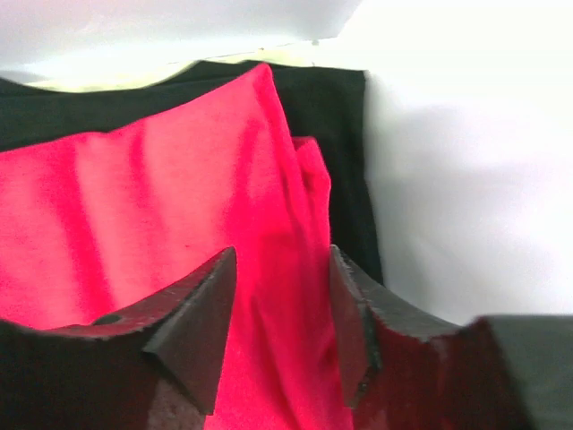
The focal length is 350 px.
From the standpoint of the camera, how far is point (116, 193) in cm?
16.9

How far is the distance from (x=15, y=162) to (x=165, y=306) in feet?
0.446

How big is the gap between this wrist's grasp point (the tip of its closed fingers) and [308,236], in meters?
0.022

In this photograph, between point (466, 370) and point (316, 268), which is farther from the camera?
point (316, 268)

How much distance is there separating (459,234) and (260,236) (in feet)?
0.322

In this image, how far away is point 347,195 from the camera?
0.721ft

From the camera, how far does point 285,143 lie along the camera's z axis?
17.0cm

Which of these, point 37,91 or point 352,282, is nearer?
point 352,282

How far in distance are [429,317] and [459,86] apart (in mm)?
113

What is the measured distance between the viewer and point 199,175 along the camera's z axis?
0.564 ft

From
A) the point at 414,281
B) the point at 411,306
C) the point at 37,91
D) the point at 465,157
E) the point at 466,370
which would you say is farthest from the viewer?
the point at 414,281

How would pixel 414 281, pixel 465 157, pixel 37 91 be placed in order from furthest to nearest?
pixel 414 281
pixel 37 91
pixel 465 157

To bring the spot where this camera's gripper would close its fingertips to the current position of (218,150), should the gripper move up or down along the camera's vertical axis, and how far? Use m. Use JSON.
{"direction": "up", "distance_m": 0.049}

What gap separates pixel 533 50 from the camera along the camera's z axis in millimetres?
118

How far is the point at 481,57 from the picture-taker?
0.137m

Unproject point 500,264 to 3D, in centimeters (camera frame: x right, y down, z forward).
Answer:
(9.2, 2.3, 15.4)

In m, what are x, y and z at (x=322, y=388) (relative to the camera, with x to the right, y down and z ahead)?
(0.013, 0.080, 0.159)

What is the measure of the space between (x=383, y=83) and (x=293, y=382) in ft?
0.537

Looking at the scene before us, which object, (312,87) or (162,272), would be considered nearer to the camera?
(162,272)

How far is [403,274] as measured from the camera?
0.232 m

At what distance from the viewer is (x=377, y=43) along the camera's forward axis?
7.71 inches

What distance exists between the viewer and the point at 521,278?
0.479ft

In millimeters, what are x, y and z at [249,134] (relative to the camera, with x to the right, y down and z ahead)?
(-22, -38, 172)

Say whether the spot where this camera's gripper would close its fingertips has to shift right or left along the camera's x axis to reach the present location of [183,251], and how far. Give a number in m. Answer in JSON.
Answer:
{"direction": "left", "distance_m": 0.047}

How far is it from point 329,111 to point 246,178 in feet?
0.258

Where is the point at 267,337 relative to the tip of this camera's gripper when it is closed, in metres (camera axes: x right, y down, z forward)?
(-0.007, 0.037, 0.008)

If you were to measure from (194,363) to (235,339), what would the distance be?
68mm
